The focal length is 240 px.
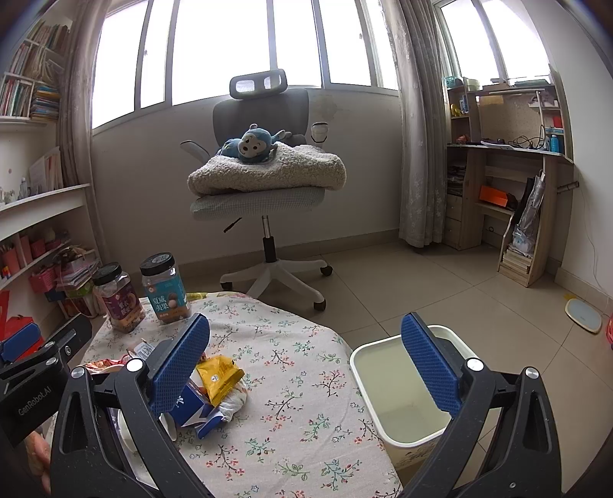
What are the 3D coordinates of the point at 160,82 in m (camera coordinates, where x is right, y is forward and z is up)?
(-0.895, 0.961, 1.033)

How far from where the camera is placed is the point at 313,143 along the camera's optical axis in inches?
39.41

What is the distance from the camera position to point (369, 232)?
1597 millimetres

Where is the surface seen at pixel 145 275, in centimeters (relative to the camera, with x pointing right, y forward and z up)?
(-37.3, 45.6, -5.8)

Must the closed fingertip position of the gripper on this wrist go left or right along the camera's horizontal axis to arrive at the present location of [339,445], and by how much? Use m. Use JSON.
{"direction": "right", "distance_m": 0.041}

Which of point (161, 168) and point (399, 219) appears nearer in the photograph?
point (161, 168)

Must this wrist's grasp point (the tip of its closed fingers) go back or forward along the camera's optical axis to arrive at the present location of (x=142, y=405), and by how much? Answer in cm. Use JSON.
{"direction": "back", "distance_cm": 8.4}

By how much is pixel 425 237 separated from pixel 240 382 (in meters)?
1.395

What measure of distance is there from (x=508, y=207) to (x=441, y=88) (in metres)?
0.891

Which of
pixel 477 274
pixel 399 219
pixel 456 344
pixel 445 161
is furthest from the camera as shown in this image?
pixel 399 219

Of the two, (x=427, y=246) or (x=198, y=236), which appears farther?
(x=427, y=246)

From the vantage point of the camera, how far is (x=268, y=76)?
1014mm

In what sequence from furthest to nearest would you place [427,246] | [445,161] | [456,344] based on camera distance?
[427,246] > [445,161] > [456,344]

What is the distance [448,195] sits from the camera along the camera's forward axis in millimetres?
1355

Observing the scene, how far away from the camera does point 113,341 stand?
1.361 ft

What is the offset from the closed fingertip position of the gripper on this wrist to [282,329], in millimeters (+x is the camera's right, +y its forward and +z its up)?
(-52, 358, -133)

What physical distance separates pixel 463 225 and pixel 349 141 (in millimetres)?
934

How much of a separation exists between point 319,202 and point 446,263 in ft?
3.045

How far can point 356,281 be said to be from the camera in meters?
1.165

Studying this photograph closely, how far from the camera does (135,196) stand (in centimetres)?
112.4

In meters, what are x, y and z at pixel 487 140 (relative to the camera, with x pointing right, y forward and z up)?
(1.308, 1.189, 0.795)

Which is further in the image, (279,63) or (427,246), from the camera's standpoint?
(427,246)

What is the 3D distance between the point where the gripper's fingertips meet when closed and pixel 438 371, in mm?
77

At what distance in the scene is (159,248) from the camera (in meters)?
1.272

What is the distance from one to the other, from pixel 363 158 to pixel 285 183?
0.903m

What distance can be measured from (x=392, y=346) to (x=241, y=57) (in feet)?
5.346

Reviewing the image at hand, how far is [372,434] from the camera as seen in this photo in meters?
0.237
